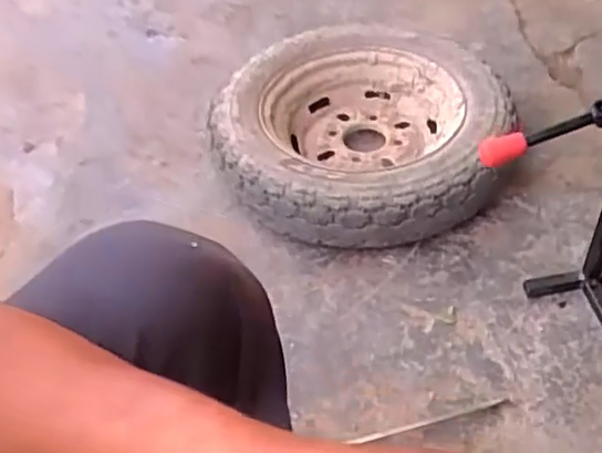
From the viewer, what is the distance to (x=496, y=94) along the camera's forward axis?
111.1 cm

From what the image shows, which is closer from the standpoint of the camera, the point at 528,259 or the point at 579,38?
the point at 528,259

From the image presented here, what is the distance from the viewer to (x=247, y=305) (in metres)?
0.444

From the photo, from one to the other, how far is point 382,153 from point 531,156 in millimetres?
246

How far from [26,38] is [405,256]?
39.63 inches

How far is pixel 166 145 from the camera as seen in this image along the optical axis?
4.238ft

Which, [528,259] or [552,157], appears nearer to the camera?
[528,259]

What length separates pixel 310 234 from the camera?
3.387ft

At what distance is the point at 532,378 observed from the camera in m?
0.857

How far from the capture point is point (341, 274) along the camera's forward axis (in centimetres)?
103.9

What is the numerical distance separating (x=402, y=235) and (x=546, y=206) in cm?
25.8

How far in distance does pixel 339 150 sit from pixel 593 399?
58.4 cm

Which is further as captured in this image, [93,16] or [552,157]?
[93,16]

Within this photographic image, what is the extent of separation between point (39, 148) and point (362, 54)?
0.575m

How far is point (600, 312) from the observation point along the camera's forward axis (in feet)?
3.004

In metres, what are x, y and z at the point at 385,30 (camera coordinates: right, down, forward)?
(0.156, -0.347, 1.298)

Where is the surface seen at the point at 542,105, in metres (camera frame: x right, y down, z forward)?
(0.452, -0.227, 1.294)

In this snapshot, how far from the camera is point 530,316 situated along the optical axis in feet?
3.045

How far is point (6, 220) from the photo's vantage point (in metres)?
1.193

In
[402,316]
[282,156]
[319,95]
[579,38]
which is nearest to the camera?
[402,316]

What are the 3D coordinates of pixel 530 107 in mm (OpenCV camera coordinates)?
(430, -223, 1298)

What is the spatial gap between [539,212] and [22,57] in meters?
1.081

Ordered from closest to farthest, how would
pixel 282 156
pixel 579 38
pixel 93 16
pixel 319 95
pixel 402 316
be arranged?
pixel 402 316 → pixel 282 156 → pixel 319 95 → pixel 579 38 → pixel 93 16
